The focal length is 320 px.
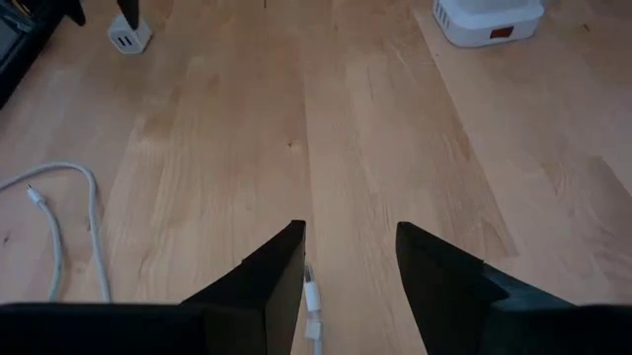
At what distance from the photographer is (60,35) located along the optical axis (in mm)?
428

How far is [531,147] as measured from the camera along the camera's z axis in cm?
24.7

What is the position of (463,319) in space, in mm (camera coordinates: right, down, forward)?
(30, 28, 64)

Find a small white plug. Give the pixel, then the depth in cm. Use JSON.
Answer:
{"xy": [313, 297], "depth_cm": 20.4}

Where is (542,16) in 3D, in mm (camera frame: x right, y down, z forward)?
(233, -171, 328)

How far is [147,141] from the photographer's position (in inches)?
11.80

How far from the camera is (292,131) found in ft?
0.93

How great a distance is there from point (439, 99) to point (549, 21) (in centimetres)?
16.1

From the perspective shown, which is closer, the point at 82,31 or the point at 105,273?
the point at 105,273

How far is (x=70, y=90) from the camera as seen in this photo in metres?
0.36

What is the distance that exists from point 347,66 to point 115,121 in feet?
0.79

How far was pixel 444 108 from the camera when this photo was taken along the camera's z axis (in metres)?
0.28

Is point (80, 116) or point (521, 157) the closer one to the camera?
point (521, 157)

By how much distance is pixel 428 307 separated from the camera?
0.263 ft

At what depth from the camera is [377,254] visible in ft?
0.71

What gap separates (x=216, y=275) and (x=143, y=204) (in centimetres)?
9.5

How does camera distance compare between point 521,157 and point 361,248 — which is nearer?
point 361,248

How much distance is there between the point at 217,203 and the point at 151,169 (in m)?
0.08
